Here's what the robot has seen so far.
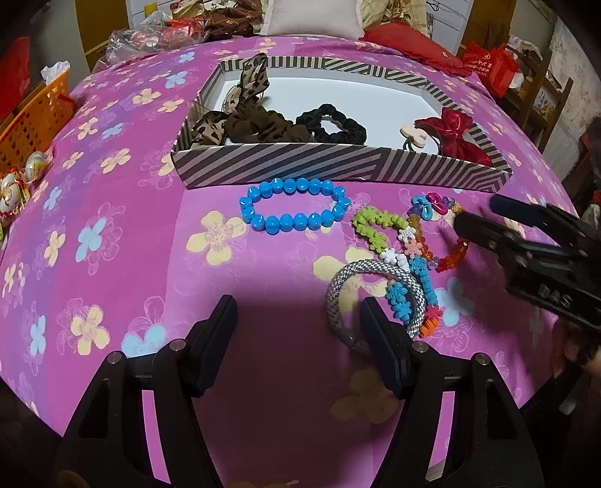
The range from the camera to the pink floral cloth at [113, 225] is one hundred forty-five millimetres.
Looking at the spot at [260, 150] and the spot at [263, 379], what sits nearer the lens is the spot at [263, 379].
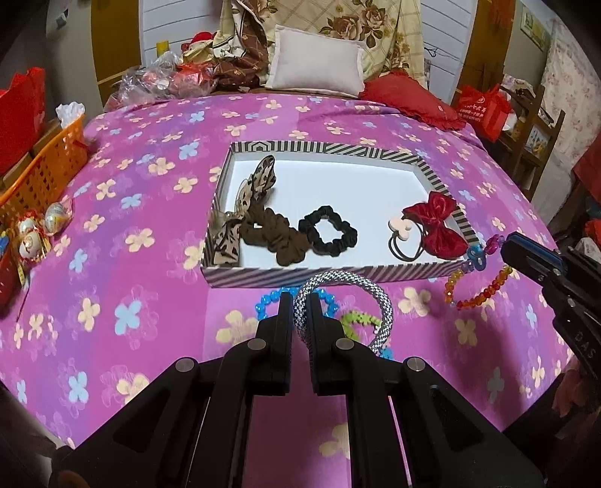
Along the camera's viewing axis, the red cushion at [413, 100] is six hundred forty-seven millimetres out.
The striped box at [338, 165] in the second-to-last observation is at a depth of one hundred fifty-nine millimetres.
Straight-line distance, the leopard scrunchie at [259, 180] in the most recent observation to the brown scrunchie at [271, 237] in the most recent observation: seventy-two millimetres.
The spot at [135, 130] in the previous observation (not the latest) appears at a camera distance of two hundred eleven millimetres.
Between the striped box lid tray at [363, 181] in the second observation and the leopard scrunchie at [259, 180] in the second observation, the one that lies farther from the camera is the striped box lid tray.
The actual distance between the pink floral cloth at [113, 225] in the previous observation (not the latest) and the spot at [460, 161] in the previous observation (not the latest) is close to two hundred ninety-six millimetres.
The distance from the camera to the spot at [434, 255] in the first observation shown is one hundred fifty-one millimetres.
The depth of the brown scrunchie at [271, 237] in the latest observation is two hundred thirty-five millimetres.
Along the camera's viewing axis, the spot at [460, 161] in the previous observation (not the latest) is one hundred fifty-three millimetres out.
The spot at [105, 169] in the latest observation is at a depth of three hundred thirty-five millimetres.
